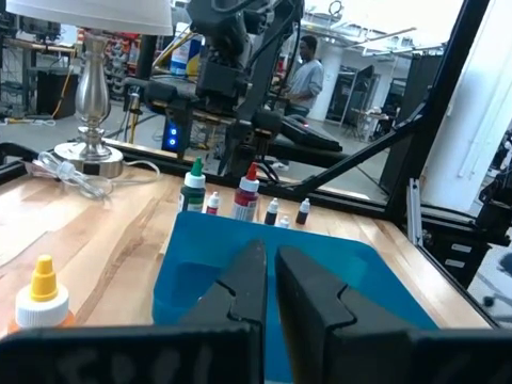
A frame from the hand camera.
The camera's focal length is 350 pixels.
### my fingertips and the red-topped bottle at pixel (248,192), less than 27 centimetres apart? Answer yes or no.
no

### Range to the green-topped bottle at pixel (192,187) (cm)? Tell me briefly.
Maybe 47.8 centimetres.

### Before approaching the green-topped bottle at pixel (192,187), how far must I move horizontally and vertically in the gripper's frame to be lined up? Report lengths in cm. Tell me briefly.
You'd move 8.1 centimetres to the left and 9.7 centimetres down.

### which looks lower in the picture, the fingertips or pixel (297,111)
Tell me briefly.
In the picture, the fingertips appear lower than pixel (297,111).

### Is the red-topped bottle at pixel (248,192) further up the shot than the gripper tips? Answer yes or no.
Yes.

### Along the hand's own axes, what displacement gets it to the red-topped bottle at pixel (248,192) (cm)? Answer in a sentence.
Shift 0.5 centimetres to the left, 9.5 centimetres down and 33.0 centimetres forward.

